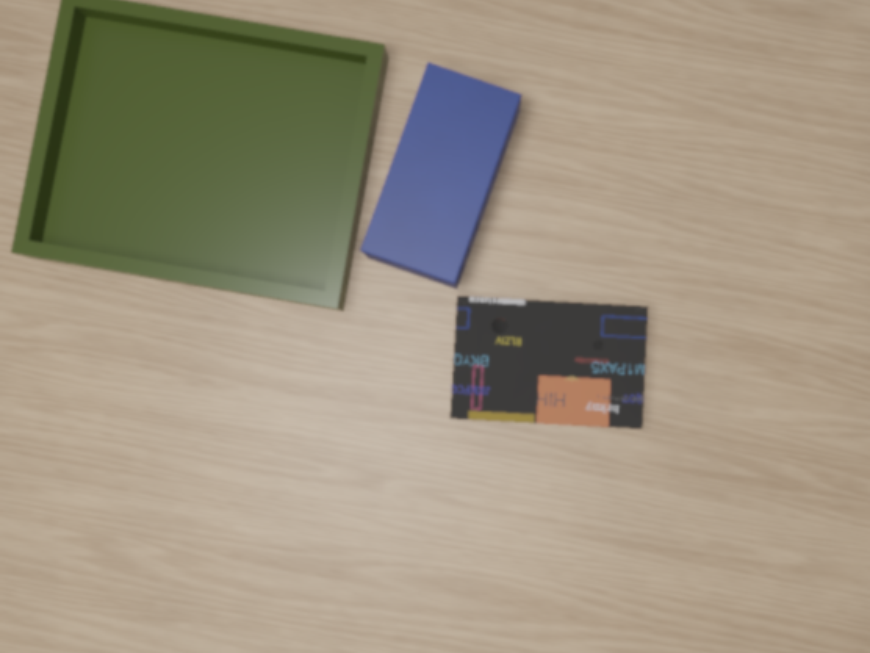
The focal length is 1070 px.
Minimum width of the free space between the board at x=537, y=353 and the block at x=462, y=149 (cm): 0.4 centimeters
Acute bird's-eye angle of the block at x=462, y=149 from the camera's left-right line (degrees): 71 deg
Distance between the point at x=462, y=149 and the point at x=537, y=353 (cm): 10.4 centimeters
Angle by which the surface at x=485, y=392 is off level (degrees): 0 deg
